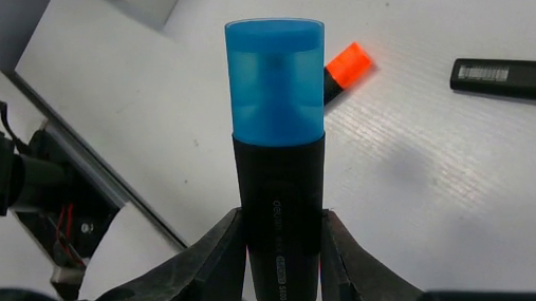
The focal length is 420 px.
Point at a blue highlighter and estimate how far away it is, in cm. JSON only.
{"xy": [276, 54], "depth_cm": 10.5}
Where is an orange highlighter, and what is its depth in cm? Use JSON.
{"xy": [351, 63], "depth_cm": 33.9}
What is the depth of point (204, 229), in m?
0.394
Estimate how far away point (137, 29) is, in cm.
50.0
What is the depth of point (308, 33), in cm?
10.5
